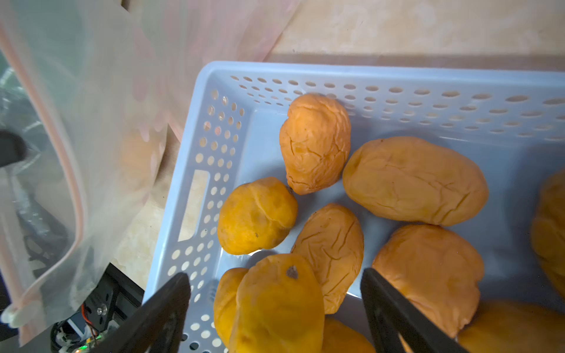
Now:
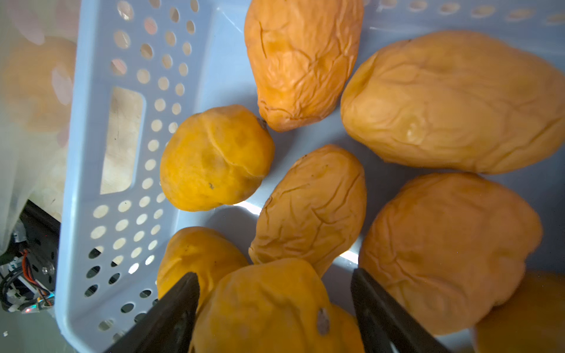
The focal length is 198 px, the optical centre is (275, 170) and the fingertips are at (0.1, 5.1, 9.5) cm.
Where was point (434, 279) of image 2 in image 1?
[414, 299]
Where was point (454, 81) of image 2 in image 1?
[407, 169]
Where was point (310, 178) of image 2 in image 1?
[320, 228]
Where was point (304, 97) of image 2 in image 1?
[317, 176]
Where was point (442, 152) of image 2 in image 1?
[408, 212]
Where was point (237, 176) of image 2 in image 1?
[274, 228]
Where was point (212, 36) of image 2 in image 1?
[251, 127]
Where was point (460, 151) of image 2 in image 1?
[419, 211]
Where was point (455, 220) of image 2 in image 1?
[423, 258]
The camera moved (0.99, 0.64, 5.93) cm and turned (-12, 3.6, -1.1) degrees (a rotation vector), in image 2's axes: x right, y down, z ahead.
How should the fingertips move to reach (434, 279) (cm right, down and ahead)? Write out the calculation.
Same point in image 1: (414, 299)
Lens distortion: small
With the camera's turn undone = (414, 299) rotated by (12, -3.6, 1.1) degrees = (382, 245)
Disparity in x = 382 - 434 = -52 px
Pixels from centre = 382 - 275 = 107 px
Depth = (focal length * move right - pixels from centre * move ahead) / disparity = (198 * 0.99 - 107 * 5.93) / (-52) = (196.02 - 634.51) / (-52) = -438.49 / (-52) = 8.4 cm
Right of the camera ≈ 6.8 cm
Down from the camera ≈ 4.4 cm
From the fingertips = (right, down, depth) - fingertips = (6.8, 4.4, 8.4) - (0.1, 5.1, 9.5) = (6.7, -0.7, -1.1) cm
Would the fingertips close on that exact spot? no
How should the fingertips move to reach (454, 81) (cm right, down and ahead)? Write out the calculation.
Same point in image 1: (407, 169)
Lens distortion: small
With the camera's turn undone = (407, 169) rotated by (12, -3.6, 1.1) degrees = (393, 130)
Disparity in x = 393 - 454 = -61 px
Pixels from centre = 393 - 275 = 118 px
Depth = (focal length * move right - pixels from centre * move ahead) / disparity = (198 * 0.99 - 118 * 5.93) / (-61) = (196.02 - 699.74) / (-61) = -503.72 / (-61) = 8.3 cm
Right of the camera ≈ 7.5 cm
Down from the camera ≈ -3.4 cm
From the fingertips = (right, down, depth) - fingertips = (7.5, -3.4, 8.3) - (0.1, 5.1, 9.5) = (7.4, -8.5, -1.2) cm
Would the fingertips close on that exact spot? no
